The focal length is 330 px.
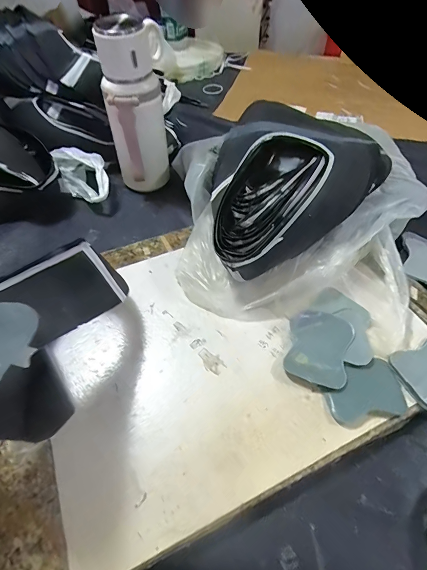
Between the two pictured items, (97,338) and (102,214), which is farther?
(102,214)

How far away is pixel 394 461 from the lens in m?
0.291

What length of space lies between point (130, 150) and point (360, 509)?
0.511m

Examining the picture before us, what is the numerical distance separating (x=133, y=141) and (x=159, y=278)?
22.3 cm

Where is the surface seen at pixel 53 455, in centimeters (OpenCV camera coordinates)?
(-13.7, 14.6, 28.2)

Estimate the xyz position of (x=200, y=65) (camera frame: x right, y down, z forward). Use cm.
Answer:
(-3.5, -58.9, 88.6)

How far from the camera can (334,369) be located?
31.7cm

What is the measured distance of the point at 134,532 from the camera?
247 millimetres

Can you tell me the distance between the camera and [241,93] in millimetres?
786

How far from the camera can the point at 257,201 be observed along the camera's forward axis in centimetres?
35.3

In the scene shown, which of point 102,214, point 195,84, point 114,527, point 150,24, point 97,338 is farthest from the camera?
point 195,84

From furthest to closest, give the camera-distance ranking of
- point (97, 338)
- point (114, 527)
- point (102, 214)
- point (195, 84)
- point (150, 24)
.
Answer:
point (195, 84) > point (102, 214) > point (150, 24) > point (97, 338) > point (114, 527)

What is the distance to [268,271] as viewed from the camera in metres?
0.397

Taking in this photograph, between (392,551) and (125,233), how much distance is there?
46.8cm

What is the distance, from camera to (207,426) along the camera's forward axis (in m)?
0.299

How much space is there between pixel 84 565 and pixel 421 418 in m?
0.310

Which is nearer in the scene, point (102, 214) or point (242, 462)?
point (242, 462)

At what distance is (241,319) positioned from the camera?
1.212ft

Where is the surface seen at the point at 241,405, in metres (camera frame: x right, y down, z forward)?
(0.027, 0.113, 0.310)

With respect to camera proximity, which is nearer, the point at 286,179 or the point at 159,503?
the point at 159,503

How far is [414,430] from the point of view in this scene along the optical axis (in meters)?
0.307

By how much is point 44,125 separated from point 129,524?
61.4 cm

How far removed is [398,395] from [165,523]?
23.4cm
